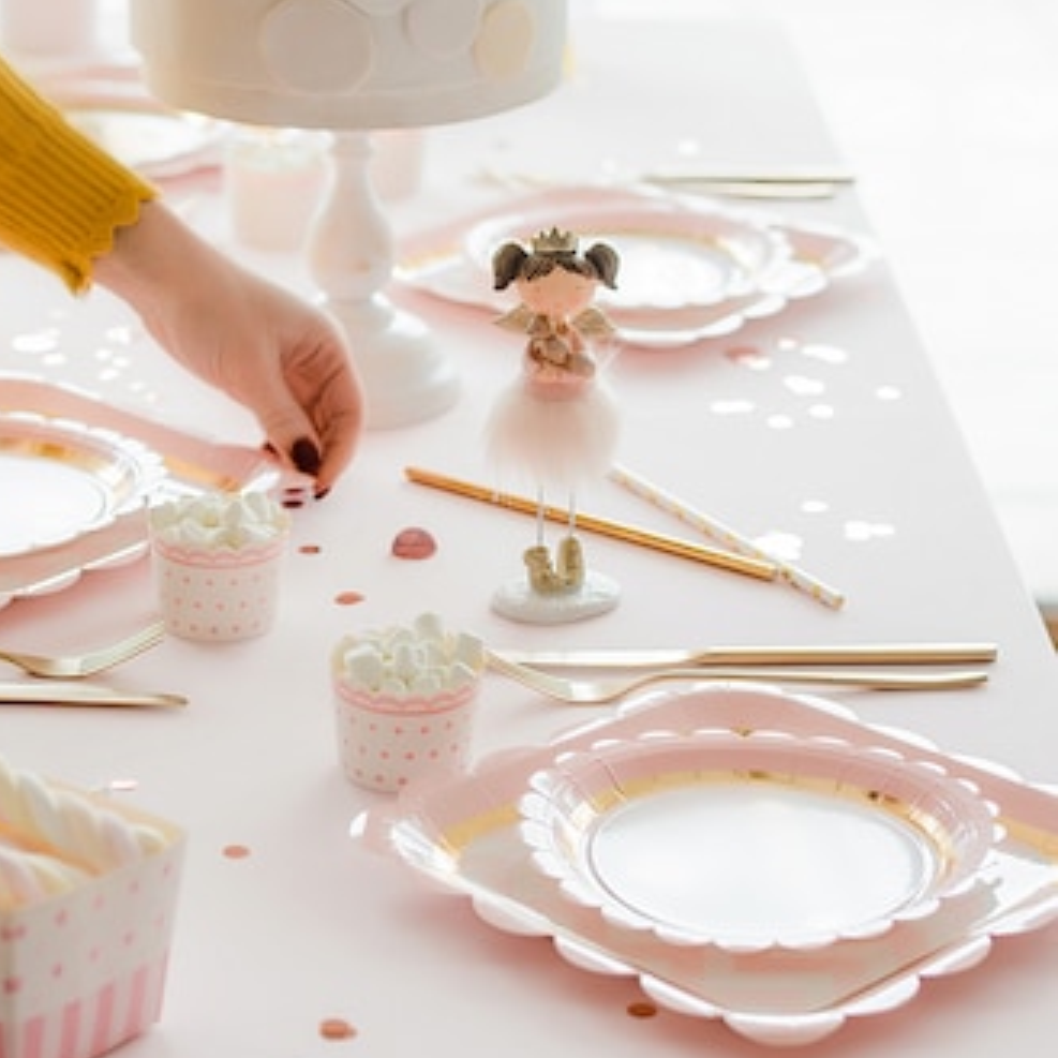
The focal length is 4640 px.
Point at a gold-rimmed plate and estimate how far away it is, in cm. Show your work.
Position in the image: (754, 837)
Edge pixels: (522, 828), (988, 844)
Size in pixels = √((988 − 522)² + (844 − 828)²) = 466 px
Physical size ≈ 16.6 cm
Distance = focal length × physical size ÷ size in pixels = 4640 × 16.6 ÷ 466 = 165.3 cm
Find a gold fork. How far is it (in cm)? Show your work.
Position in the image: (712, 673)
Edge pixels: (487, 667), (988, 673)
Size in pixels = √((988 − 487)² + (673 − 667)²) = 501 px
Physical size ≈ 19.0 cm
Distance = focal length × physical size ÷ size in pixels = 4640 × 19.0 ÷ 501 = 176.0 cm
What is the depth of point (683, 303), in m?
2.131
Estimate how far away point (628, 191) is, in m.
2.305
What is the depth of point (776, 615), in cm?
182.9
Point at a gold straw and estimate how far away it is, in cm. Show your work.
Position in the image: (641, 538)
Edge pixels: (403, 471), (840, 593)
Size in pixels = √((840 − 403)² + (593 − 471)²) = 454 px
Physical size ≈ 18.2 cm
Distance = focal length × physical size ÷ size in pixels = 4640 × 18.2 ÷ 454 = 186.0 cm
